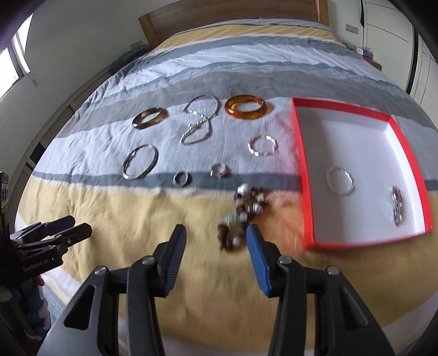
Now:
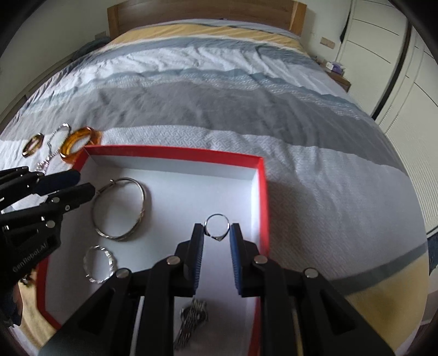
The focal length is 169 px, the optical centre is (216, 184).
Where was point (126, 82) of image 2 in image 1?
[241, 68]
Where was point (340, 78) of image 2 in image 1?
[372, 61]
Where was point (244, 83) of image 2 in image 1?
[336, 74]
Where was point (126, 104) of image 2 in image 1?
[266, 82]
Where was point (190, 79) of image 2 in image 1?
[299, 69]
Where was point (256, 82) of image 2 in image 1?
[342, 73]
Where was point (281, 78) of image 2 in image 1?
[349, 69]
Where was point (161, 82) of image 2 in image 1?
[278, 70]
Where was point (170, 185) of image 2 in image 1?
[352, 130]
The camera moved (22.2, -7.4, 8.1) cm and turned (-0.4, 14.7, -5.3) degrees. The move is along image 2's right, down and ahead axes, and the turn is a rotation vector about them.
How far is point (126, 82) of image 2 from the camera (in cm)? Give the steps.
Match in image 1: (241, 68)
Lens distortion: too large to triangulate
Depth ≈ 31.7 cm
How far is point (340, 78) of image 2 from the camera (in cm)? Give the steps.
Match in image 1: (372, 61)
Lens distortion: too large to triangulate
Depth ≈ 94.8 cm
